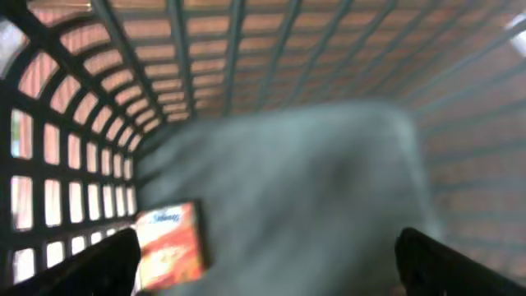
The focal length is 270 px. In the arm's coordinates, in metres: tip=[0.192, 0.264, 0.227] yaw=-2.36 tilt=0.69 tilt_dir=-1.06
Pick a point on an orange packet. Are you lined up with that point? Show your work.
Orange packet: at (168, 242)
Where the gripper would land if it went straight down: (223, 216)
Gap right in the image ≈ -0.052 m
Gap up in the image ≈ -0.023 m
Image right, in the arm's axes = (cos(yaw), sin(yaw)) = (cos(-2.36), sin(-2.36)) = (-0.710, -0.704)
Image up, in the arm's axes = (-sin(yaw), cos(yaw)) = (0.704, -0.710)
Move = gap right × image right + gap up × image up = -0.052 × (-0.710, -0.704) + (-0.023) × (0.704, -0.710) = (0.021, 0.053) m
Goal = tip + move = (0.192, 0.264) + (0.021, 0.053) = (0.213, 0.317) m
Distance to move = √(0.021² + 0.053²) = 0.057 m
Lined up (within 0.02 m)? 0.057 ≥ 0.02, so no
